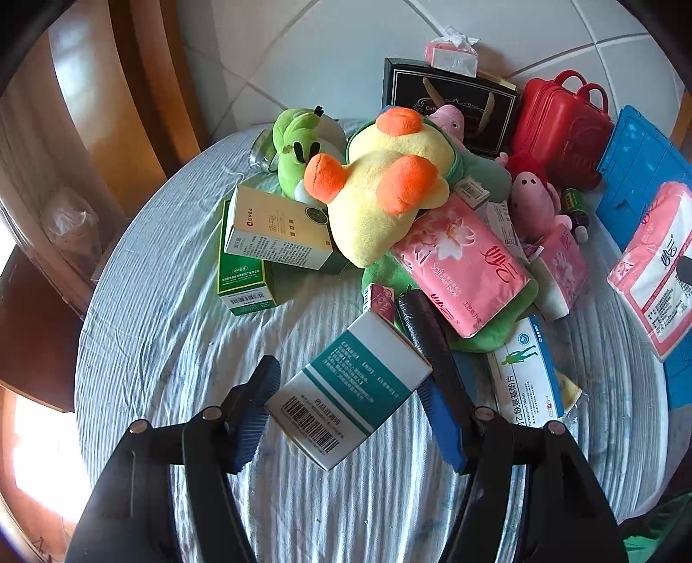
Prompt: Depth to the spot at pixel x=187, y=219, please. Answer in a sentence.
Response: The range from the camera to the spot at pixel x=187, y=219 is 386mm.

Prompt: Does the camera see the spot at pixel x=329, y=461 from a shorter distance than the spot at pixel x=292, y=125? Yes or no?
Response: Yes.

Prompt: How far apart, point to point, are the spot at pixel x=292, y=125 and the spot at pixel x=301, y=425? Answer in a sentence.
Response: distance from the spot at pixel x=292, y=125 to the spot at pixel x=301, y=425 is roughly 341mm

Prompt: Quick sanity check: the spot at pixel x=301, y=425 more than 220mm out from the camera? Yes or no?
Response: No.

Prompt: Is the distance from the camera to the spot at pixel x=466, y=319 greater than the distance to the spot at pixel x=345, y=321? Yes or no?
Response: No.

